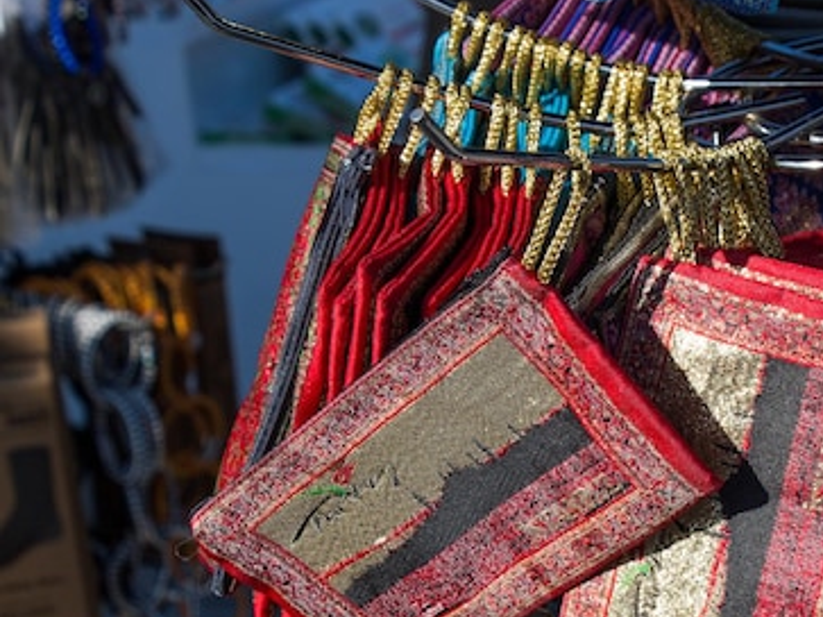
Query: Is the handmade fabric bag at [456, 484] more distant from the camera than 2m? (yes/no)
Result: no
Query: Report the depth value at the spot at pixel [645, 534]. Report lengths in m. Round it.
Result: I'd estimate 0.86m.
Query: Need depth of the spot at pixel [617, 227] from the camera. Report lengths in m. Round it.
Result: The depth is 0.90m.
